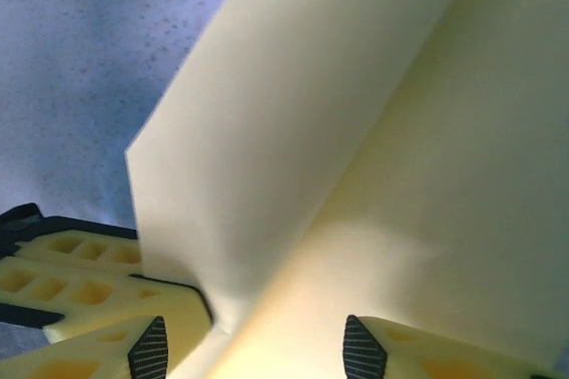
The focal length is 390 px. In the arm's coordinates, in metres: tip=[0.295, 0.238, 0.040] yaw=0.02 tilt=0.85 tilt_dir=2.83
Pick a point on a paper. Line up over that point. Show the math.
Paper: at (260, 122)
Spot straight below the gripper: (335, 292)
Offset right in the picture: about -0.004 m
Offset up in the picture: about 0.049 m
Picture right, in the arm's axes = (cos(yaw), sin(yaw)) = (cos(0.02), sin(0.02)) = (1.000, 0.020)
Picture up, in the arm's axes = (-sin(yaw), cos(yaw)) = (-0.020, 1.000)
Move = offset right * picture right + offset up * picture up = -0.004 * (1.000, 0.020) + 0.049 * (-0.020, 1.000) = (-0.005, 0.049) m
Goal = tip + move = (0.295, 0.238) + (-0.005, 0.049) = (0.290, 0.287) m
Length of the move = sqrt((-0.005)^2 + 0.049^2) = 0.049 m
Lined up before the move (within 0.02 m)? 0.049 >= 0.02, so no
